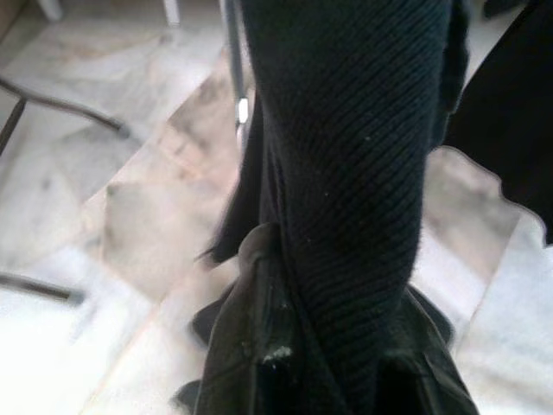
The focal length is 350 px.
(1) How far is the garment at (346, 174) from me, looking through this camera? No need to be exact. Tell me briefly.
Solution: Looks like 0.06 m.
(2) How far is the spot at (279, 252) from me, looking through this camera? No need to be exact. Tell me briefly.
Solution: Looks like 0.07 m.
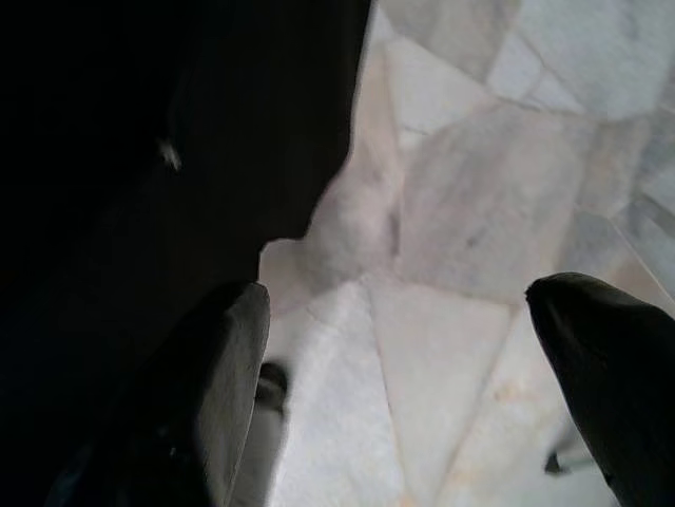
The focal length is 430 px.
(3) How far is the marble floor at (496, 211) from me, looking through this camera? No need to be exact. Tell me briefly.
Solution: Looks like 0.67 m.
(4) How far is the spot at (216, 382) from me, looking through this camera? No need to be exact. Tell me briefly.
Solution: Looks like 0.06 m.
